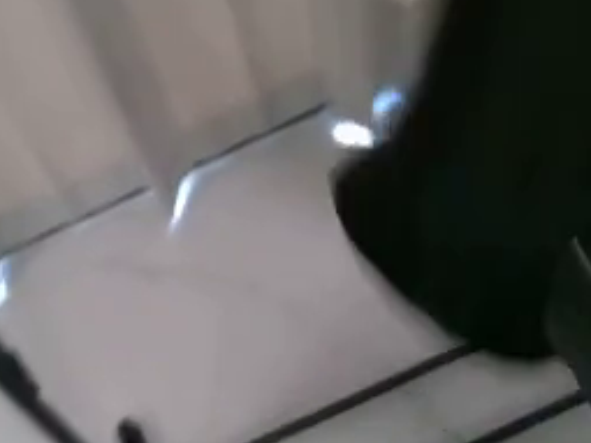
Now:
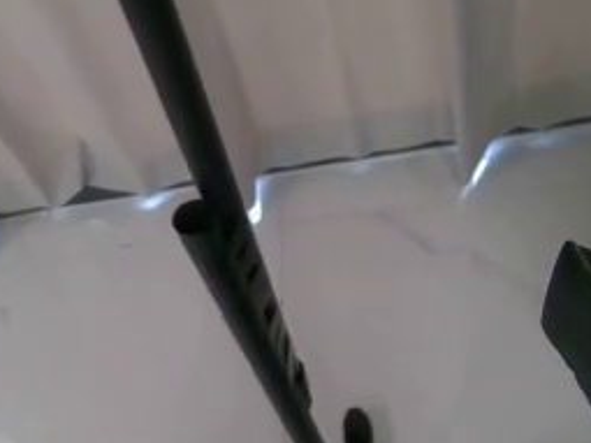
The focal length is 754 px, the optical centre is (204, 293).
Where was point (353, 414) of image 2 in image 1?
[125, 423]
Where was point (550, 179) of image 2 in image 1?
[233, 195]
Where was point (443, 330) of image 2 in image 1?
[182, 336]
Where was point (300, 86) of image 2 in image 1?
[4, 171]
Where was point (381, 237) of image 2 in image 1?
[113, 279]
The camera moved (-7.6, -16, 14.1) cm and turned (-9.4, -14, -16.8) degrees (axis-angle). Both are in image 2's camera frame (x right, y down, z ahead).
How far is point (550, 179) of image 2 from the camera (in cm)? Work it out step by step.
In image 1: (233, 195)
Lens distortion: small
Corrected for the turn = (233, 195) rotated by (9.4, 14, 16.8) degrees = (474, 101)
Parallax in y = 101 − 179 = -78 px
Pixels from centre = 101 − 293 = -192 px
Depth = (focal length × move down − pixels from centre × move ahead) ÷ parallax = (754 × (-16) − (-192) × 14.1) ÷ (-78) = (-12064 − (-2707.2)) ÷ (-78) = -9356.8 ÷ (-78) = 120.0 cm
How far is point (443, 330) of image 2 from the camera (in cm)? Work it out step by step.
In image 1: (182, 336)
Lens distortion: small
Corrected for the turn = (182, 336) rotated by (9.4, 14, 16.8) degrees = (373, 232)
Parallax in y = 232 − 330 = -98 px
Pixels from centre = 232 − 293 = -61 px
Depth = (focal length × move down − pixels from centre × move ahead) ÷ parallax = (754 × (-16) − (-61) × 14.1) ÷ (-98) = (-12064 − (-860.1)) ÷ (-98) = -11203.9 ÷ (-98) = 114.3 cm
